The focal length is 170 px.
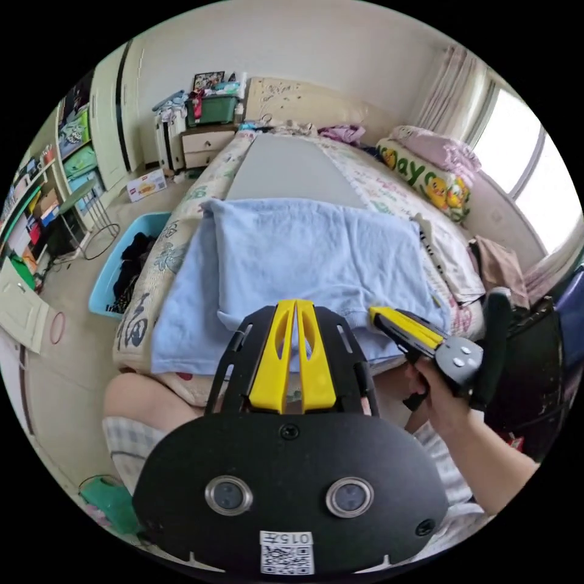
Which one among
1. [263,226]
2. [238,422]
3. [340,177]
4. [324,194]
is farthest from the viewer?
[340,177]

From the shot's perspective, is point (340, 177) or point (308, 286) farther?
point (340, 177)

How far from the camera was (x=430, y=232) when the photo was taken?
0.500 m

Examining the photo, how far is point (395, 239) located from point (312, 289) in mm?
284

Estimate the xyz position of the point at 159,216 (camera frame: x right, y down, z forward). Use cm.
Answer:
(-67.0, -40.4, 62.8)

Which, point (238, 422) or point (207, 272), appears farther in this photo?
point (207, 272)

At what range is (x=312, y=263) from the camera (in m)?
0.297

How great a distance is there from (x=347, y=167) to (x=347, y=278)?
902mm

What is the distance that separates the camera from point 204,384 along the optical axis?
226 millimetres

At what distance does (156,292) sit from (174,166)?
1.997 metres

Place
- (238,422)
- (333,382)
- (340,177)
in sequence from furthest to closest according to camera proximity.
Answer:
(340,177)
(333,382)
(238,422)

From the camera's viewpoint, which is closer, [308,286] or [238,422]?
[238,422]

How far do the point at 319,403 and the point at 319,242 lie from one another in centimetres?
30.3

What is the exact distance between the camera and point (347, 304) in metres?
0.282

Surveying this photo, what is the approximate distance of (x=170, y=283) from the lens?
26.3cm

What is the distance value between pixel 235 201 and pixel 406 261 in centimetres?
43.1

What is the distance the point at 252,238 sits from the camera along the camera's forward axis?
0.283 meters

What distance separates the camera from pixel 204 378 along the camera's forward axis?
0.221 m

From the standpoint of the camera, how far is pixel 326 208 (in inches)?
14.00

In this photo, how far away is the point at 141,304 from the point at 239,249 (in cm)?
20.2

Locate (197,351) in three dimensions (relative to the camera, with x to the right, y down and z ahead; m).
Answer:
(-0.132, 0.073, 0.205)

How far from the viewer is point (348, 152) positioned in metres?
1.073

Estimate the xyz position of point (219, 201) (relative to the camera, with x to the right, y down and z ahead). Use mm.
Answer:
(-160, -208, 313)
